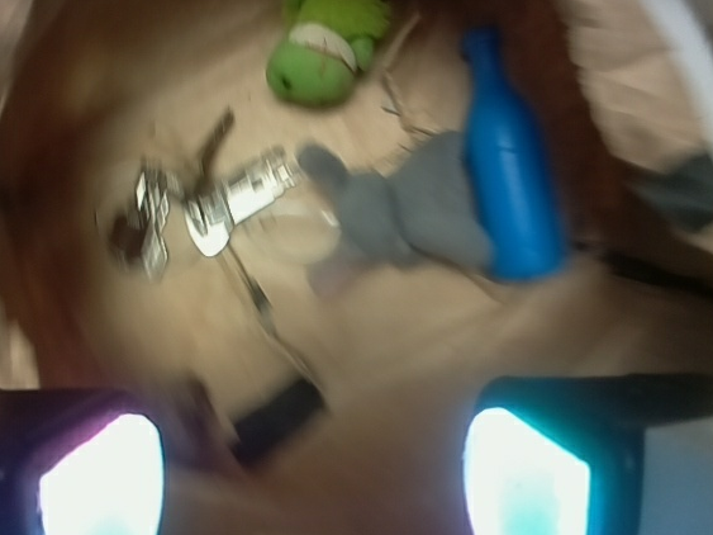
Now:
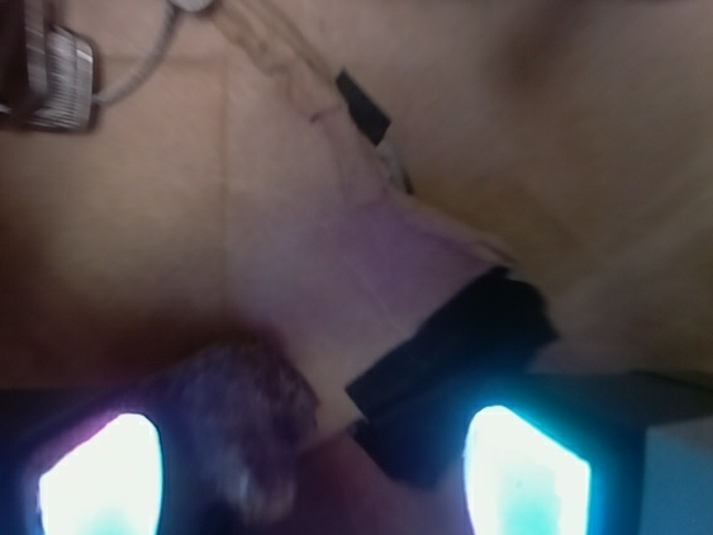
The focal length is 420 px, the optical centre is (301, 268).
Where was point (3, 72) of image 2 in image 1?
[128, 244]
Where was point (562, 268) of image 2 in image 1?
[326, 377]
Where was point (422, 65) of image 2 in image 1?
[279, 285]
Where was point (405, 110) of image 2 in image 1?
[270, 299]
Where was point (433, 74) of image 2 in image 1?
[282, 289]
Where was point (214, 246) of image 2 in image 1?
[184, 332]
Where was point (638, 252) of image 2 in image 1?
[360, 378]
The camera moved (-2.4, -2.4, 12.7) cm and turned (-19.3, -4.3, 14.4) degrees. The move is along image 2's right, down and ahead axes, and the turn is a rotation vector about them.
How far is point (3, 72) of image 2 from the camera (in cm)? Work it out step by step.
In image 1: (128, 244)
Lens distortion: too large to triangulate
Depth ≈ 7.3 cm
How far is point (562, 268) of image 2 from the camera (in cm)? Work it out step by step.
In image 1: (326, 377)
Lens distortion: too large to triangulate
Depth ≈ 8.8 cm
